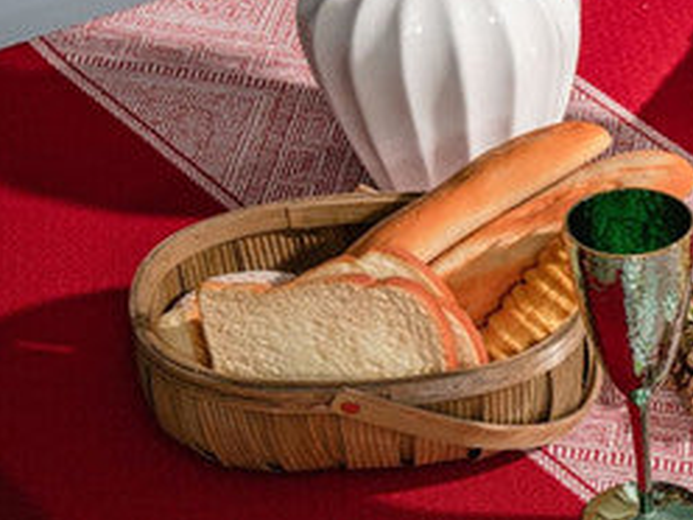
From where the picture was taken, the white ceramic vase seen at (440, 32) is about 7.6 ft away.
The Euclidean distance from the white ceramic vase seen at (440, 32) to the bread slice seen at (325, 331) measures 0.9 ft.
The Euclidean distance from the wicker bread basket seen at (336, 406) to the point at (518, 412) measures 0.4 ft.
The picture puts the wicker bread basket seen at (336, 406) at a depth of 6.9 ft.
